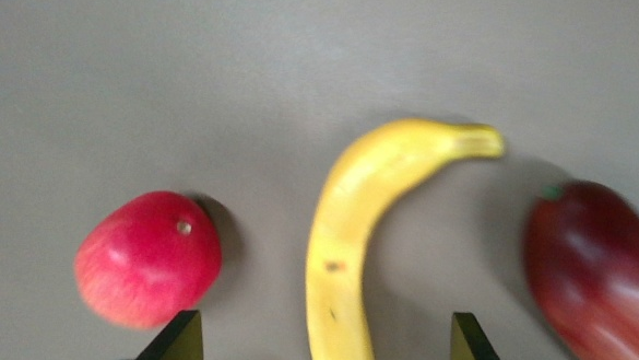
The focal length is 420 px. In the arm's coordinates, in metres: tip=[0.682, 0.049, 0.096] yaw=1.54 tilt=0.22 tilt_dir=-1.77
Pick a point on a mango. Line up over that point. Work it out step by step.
Mango: pixel (612, 295)
Spot straight below the gripper: (361, 281)
Error right in the picture: about 0.116 m
Error up in the picture: about 0.007 m, ignoring height (the point only appears below the landing spot because of the viewpoint)
Picture right, in the arm's axes = (cos(yaw), sin(yaw)) = (cos(1.54), sin(1.54)) = (0.031, 1.000)
Picture up, in the arm's axes = (-sin(yaw), cos(yaw)) = (-1.000, 0.031)
Move = error right * picture right + error up * picture up = 0.116 * (0.031, 1.000) + 0.007 * (-1.000, 0.031) = (-0.003, 0.116) m
New position = tip + move = (0.682, 0.049) + (-0.003, 0.116) = (0.679, 0.165) m
Distance to move = sqrt((-0.003)^2 + 0.116^2) = 0.116 m
Lined up already (within 0.02 m)? 0.116 >= 0.02, so no
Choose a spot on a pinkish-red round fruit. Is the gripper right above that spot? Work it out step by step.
Pinkish-red round fruit: pixel (148, 257)
Spot straight below the gripper: (361, 281)
Error right in the picture: about -0.110 m
Error up in the picture: about 0.016 m
Picture right, in the arm's axes = (cos(yaw), sin(yaw)) = (cos(1.54), sin(1.54)) = (0.031, 1.000)
Picture up, in the arm's axes = (-sin(yaw), cos(yaw)) = (-1.000, 0.031)
Move = error right * picture right + error up * picture up = -0.110 * (0.031, 1.000) + 0.016 * (-1.000, 0.031) = (-0.019, -0.110) m
New position = tip + move = (0.682, 0.049) + (-0.019, -0.110) = (0.663, -0.061) m
Distance to move = sqrt((-0.019)^2 + (-0.110)^2) = 0.112 m
Lined up (within 0.02 m)? 0.112 >= 0.02, so no
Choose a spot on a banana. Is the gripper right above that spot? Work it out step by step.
Banana: pixel (361, 257)
Spot straight below the gripper: (361, 281)
Error right in the picture: about 0.001 m
Error up in the picture: about 0.013 m
Picture right, in the arm's axes = (cos(yaw), sin(yaw)) = (cos(1.54), sin(1.54)) = (0.031, 1.000)
Picture up, in the arm's axes = (-sin(yaw), cos(yaw)) = (-1.000, 0.031)
Move = error right * picture right + error up * picture up = 0.001 * (0.031, 1.000) + 0.013 * (-1.000, 0.031) = (-0.013, 0.001) m
New position = tip + move = (0.682, 0.049) + (-0.013, 0.001) = (0.669, 0.050) m
Distance to move = sqrt((-0.013)^2 + 0.001^2) = 0.013 m
Lined up (within 0.02 m)? 0.013 < 0.02, so yes
